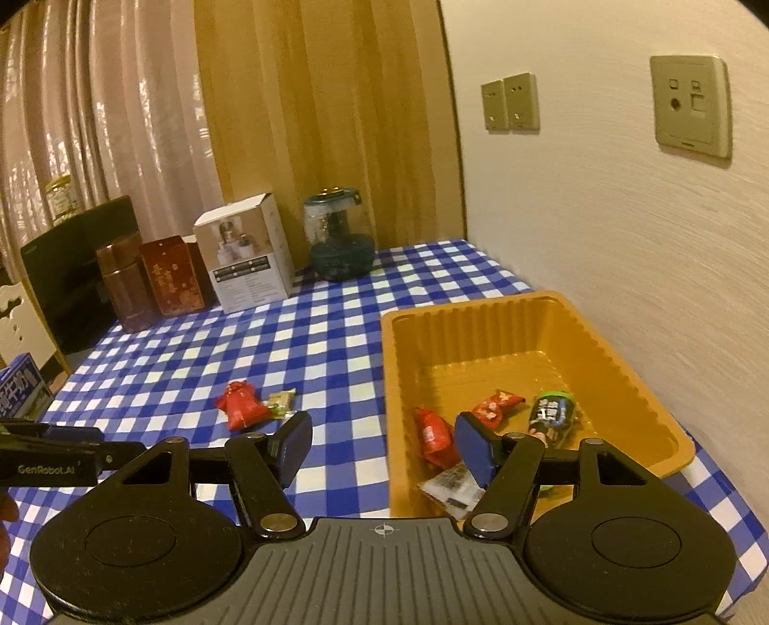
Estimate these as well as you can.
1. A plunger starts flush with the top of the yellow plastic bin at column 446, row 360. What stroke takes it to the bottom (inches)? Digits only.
2.6
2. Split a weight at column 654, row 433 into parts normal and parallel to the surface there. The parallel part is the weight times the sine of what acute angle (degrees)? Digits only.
81
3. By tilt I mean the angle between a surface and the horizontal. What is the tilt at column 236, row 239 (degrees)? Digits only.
89
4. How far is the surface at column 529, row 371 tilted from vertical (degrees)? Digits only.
89
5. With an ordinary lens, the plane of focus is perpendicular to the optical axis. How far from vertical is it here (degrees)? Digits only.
28
